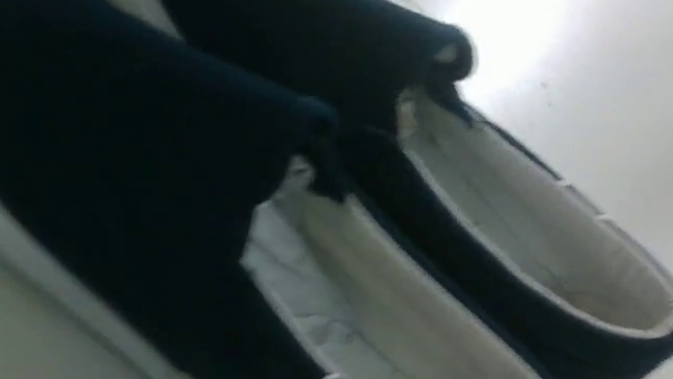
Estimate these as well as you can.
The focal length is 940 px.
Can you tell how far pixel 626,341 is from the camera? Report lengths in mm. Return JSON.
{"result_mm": 326}
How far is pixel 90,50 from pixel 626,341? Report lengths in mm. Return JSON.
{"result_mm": 204}
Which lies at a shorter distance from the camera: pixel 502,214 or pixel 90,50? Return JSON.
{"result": "pixel 90,50"}
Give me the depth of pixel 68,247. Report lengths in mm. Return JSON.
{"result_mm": 302}
